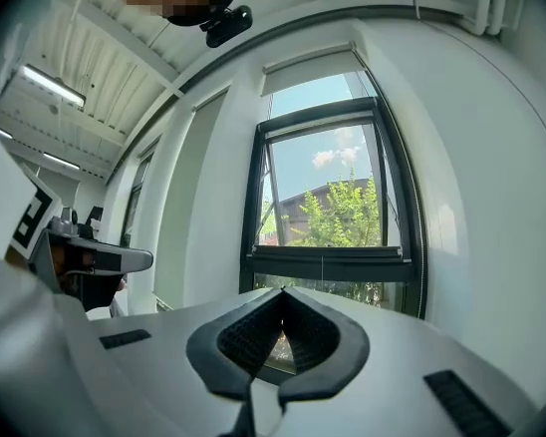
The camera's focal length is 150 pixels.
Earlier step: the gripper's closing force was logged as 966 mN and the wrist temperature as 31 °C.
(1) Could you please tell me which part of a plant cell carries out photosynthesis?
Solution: The chloroplast
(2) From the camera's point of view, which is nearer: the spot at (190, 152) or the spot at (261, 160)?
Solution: For the spot at (190, 152) versus the spot at (261, 160), closer to the camera is the spot at (261, 160).
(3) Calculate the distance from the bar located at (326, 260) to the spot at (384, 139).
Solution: The straight-line distance between the bar located at (326, 260) and the spot at (384, 139) is 59.8 cm.
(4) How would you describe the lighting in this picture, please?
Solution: Bright daylight, with some ceiling lights
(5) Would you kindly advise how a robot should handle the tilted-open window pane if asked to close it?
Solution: Move it slowly and gently by its frame, avoiding pressure on the glass and keeping the hinged edges clear.
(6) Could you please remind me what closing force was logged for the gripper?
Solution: The logged closing force was 966 mN.
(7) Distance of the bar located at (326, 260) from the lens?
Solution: Seen from the camera, the bar located at (326, 260) lies at a depth of 55.1 cm.
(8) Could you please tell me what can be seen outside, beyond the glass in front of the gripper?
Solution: A leafy green tree stands in front of a building with a sloped roof, under a blue sky.
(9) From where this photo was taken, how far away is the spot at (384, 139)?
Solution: From the lens, the spot at (384, 139) is about 52.2 cm away.
